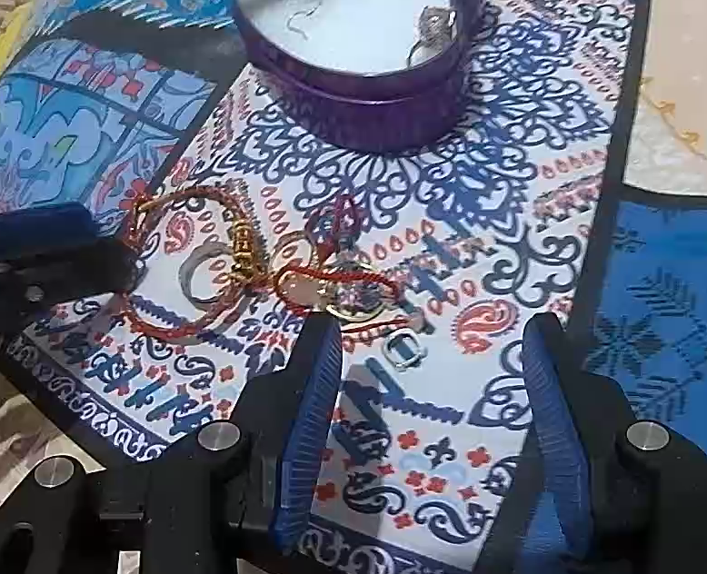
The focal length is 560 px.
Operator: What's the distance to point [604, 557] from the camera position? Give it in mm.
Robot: about 67 mm
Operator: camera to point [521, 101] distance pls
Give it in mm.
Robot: about 183 mm
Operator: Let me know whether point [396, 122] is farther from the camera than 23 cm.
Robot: no
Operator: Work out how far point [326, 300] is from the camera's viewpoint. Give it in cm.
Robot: about 16.1 cm
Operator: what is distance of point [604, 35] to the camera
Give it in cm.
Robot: about 19.2 cm
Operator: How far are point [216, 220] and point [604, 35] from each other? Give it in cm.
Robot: about 16.6 cm
